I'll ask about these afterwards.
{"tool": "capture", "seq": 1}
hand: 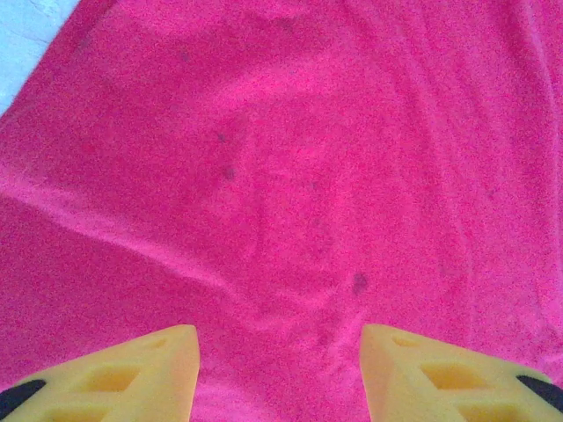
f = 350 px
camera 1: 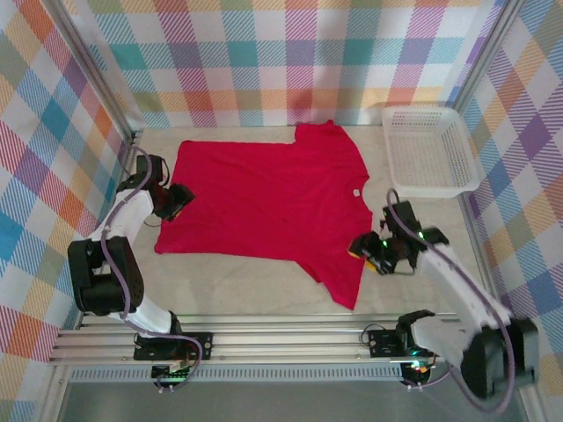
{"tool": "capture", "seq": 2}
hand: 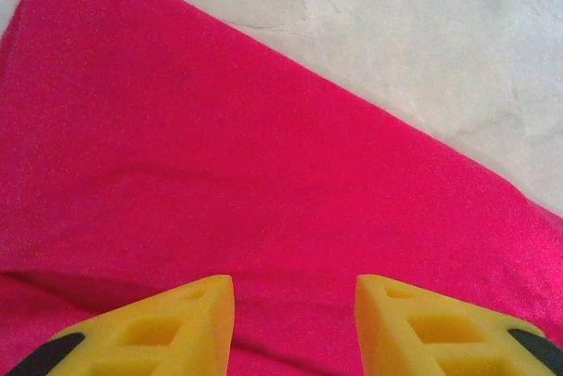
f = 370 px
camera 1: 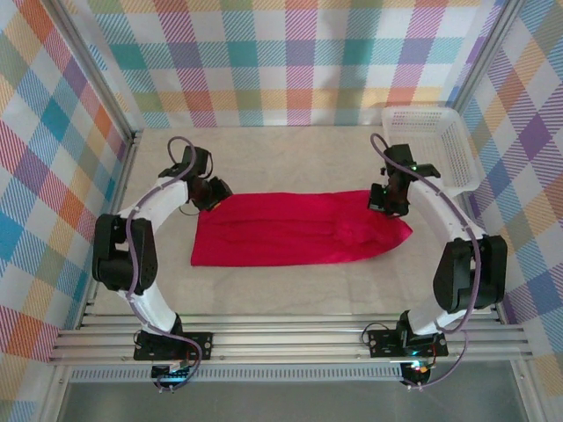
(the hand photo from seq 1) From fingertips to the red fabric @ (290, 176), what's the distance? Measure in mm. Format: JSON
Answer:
{"result_mm": 110}
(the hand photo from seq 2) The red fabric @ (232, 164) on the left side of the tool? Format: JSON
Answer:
{"result": true}
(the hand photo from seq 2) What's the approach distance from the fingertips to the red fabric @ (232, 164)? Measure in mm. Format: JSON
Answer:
{"result_mm": 72}
